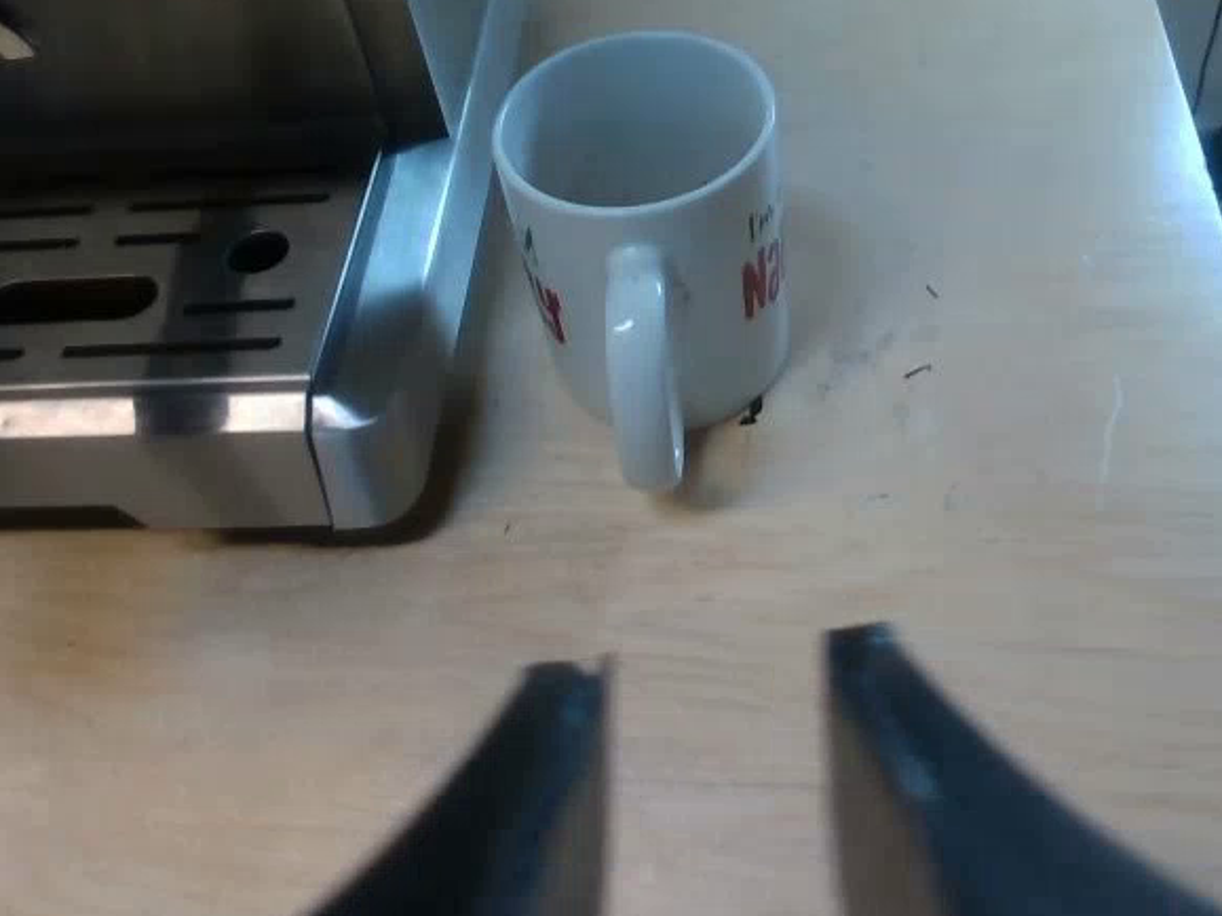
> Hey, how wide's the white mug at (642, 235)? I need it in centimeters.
Approximately 7.7 centimeters
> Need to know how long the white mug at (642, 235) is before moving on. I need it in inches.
Approximately 5.5 inches
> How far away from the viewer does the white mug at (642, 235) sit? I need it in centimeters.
Approximately 35.0 centimeters
